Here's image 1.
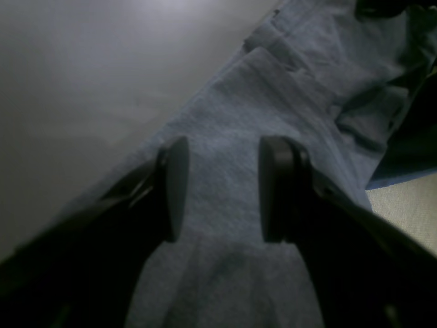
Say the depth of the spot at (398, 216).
1144 millimetres.
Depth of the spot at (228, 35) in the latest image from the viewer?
232 millimetres from the camera.
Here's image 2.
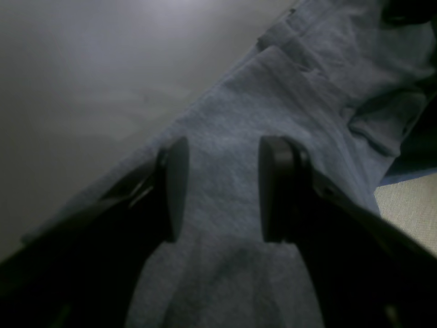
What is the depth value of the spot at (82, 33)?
Roughly 194 millimetres.
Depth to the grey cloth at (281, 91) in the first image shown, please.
Depth: 215 millimetres.
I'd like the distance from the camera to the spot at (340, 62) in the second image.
It's about 237 millimetres away.
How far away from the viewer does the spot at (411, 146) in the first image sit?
Roughly 776 millimetres.
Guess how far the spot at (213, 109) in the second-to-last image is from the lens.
I'd estimate 206 millimetres.
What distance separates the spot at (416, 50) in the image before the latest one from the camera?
Maybe 300 millimetres.
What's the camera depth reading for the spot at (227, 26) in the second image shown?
I'd estimate 227 millimetres.
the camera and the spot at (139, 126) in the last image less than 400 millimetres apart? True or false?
True.
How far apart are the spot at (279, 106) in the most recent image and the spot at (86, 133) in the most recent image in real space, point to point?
Approximately 151 millimetres.
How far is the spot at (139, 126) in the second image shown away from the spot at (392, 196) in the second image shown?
It comes to 1294 millimetres.
